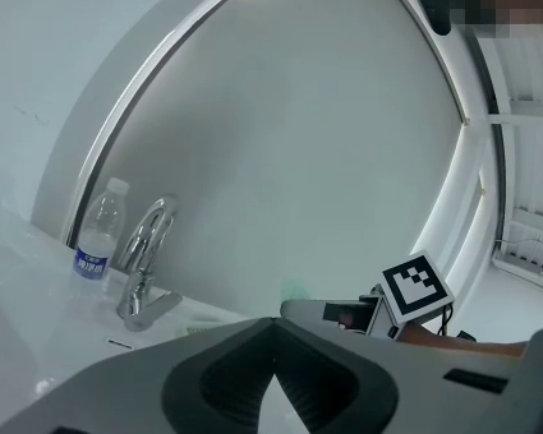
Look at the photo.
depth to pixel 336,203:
745 mm
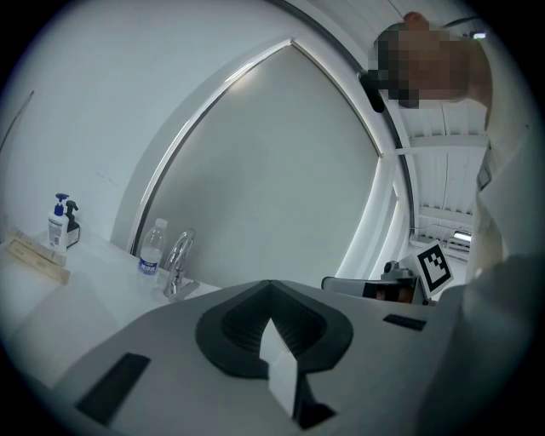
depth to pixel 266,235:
737 mm
